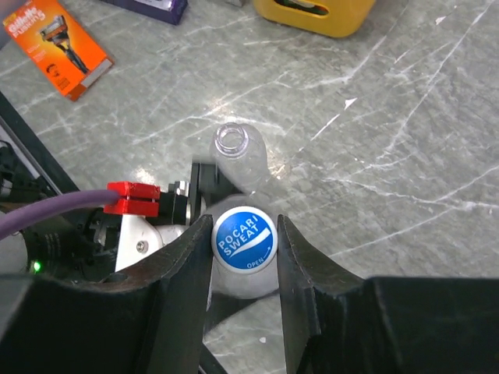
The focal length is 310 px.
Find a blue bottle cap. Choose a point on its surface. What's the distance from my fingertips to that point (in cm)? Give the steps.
Where the fingertips would meet: pixel (244, 223), depth: about 14.9 cm
Blue bottle cap: pixel (245, 233), depth: about 12.9 cm
Forward = object depth - fingertip depth = 12.9 - 14.9 = -2.0 cm
Right of the fingertips: about 0.1 cm
Down from the fingertips: about 0.2 cm
Straight-line distance = sqrt(forward^2 + right^2 + down^2) = sqrt((-2.0)^2 + 0.1^2 + 0.2^2) = 2.0 cm
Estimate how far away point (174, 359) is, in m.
0.08
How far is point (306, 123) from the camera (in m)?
0.48
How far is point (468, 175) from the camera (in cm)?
45.1
